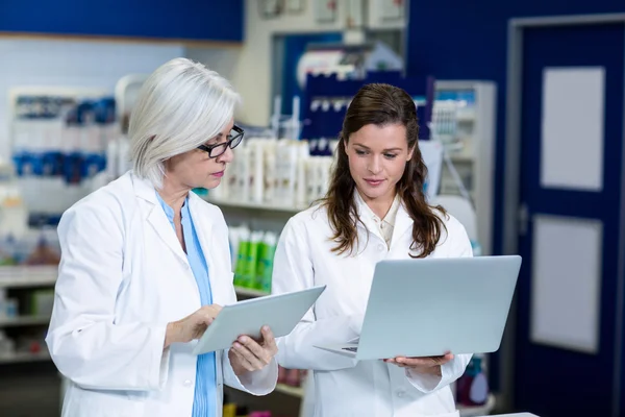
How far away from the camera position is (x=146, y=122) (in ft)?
7.79

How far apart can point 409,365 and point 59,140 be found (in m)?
6.06

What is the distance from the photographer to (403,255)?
2.73 meters

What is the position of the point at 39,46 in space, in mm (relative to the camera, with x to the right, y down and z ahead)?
(-2240, -1327, 8375)

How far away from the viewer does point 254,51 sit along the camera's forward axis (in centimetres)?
884

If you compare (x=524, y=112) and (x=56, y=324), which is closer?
(x=56, y=324)

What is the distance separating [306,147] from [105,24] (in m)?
3.84

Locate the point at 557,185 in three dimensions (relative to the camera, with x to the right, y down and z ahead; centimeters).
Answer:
(153, -15, 637)

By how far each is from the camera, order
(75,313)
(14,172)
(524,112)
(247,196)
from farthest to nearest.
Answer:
1. (14,172)
2. (524,112)
3. (247,196)
4. (75,313)

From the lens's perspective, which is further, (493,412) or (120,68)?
(120,68)

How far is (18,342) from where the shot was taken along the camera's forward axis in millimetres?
7461

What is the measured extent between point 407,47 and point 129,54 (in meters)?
2.70

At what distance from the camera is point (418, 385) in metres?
2.67

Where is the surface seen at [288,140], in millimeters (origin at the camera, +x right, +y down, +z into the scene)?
(-122, -340, 5098)

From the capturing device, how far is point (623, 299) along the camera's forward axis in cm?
590

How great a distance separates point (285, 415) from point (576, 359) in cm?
203

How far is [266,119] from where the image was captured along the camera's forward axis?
8.73m

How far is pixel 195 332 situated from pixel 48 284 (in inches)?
208

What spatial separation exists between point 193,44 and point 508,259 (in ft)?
21.9

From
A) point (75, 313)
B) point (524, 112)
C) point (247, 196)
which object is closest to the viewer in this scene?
point (75, 313)

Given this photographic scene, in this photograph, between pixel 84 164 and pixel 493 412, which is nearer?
pixel 493 412

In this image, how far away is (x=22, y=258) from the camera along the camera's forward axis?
7.32 meters

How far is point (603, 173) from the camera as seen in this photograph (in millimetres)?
6059
